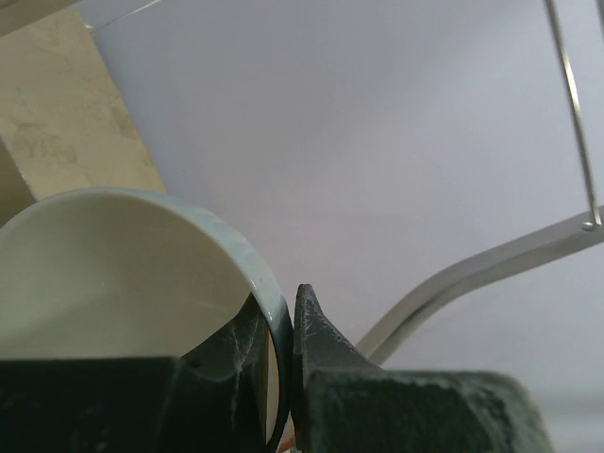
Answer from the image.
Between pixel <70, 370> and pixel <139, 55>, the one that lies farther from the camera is pixel <139, 55>.
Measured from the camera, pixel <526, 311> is 0.607 metres away.
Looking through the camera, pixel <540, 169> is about 0.562 metres away.
